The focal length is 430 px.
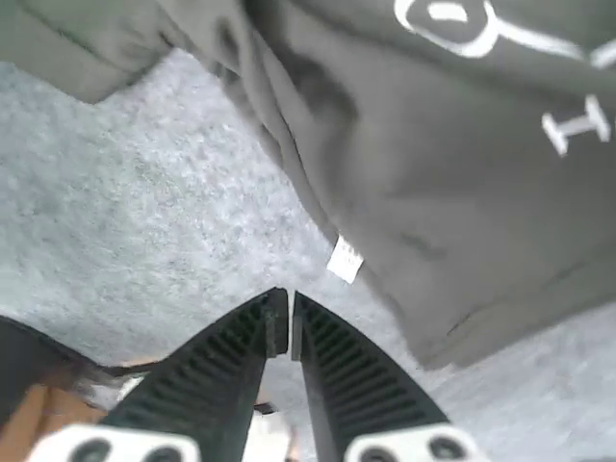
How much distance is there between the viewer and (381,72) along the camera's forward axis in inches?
6.04

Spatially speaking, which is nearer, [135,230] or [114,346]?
[135,230]

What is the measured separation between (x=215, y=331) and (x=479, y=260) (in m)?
0.131

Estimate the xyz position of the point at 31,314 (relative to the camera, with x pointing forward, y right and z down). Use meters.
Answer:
(0.232, -0.153, 0.044)

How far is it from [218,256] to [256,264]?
0.018 m

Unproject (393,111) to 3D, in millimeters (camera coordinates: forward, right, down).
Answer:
(160, 28, -44)

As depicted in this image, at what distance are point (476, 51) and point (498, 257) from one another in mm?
90

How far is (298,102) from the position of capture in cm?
16.1

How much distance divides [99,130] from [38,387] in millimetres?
165

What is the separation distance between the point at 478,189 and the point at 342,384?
0.369ft

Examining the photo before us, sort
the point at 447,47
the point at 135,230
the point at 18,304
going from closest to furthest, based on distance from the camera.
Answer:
1. the point at 447,47
2. the point at 135,230
3. the point at 18,304

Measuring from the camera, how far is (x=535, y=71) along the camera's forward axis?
150mm

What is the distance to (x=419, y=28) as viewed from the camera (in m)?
0.145

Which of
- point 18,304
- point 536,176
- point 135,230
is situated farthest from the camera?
point 18,304

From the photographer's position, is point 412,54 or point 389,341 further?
point 389,341

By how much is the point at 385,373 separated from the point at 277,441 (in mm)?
200

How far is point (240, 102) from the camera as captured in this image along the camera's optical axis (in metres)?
0.163

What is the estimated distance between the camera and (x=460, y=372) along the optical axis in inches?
9.25

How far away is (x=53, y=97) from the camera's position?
0.167m

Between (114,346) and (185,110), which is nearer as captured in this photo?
(185,110)

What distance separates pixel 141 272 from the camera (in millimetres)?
212

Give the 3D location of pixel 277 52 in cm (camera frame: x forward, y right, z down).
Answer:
(15.2, -1.4, -6.3)

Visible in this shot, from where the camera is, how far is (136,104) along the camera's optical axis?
0.166 m
